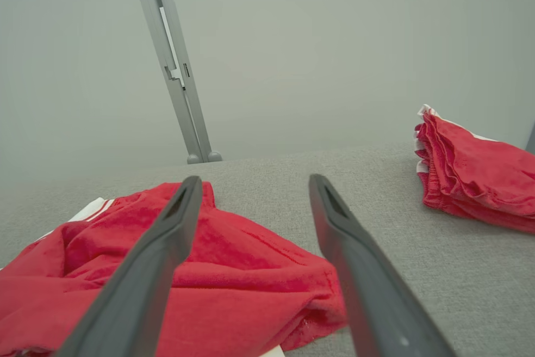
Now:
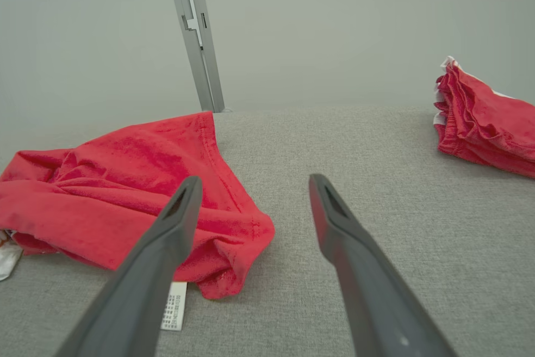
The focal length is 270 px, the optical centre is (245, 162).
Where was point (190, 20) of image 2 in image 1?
[173, 70]
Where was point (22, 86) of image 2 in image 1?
[7, 139]
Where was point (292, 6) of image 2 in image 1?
[271, 53]
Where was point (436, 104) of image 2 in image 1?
[417, 152]
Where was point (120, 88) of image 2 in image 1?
[105, 137]
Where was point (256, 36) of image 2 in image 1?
[238, 82]
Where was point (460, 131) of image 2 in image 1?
[443, 186]
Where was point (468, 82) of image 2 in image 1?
[447, 130]
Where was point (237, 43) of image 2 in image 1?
[220, 90]
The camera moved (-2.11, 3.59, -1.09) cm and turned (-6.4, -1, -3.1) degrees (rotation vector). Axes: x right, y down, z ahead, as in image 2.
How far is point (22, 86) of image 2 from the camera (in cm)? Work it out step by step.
In image 1: (7, 139)
Lens distortion: too large to triangulate
Estimated depth: about 84.8 cm
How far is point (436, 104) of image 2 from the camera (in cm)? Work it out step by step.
In image 1: (417, 152)
Lens distortion: small
Corrected for the turn = (417, 152) rotated by (6.4, 1, 3.1) degrees = (426, 131)
Shift in y = 131 - 104 = 27 px
Pixels from centre = 131 - 162 = -31 px
Depth = (focal length * move down - pixels from centre * move ahead) / shift = (270 * 3.59 - (-31) * (-1.09)) / 27 = (969.3 - 33.79) / 27 = 935.51 / 27 = 34.6 cm
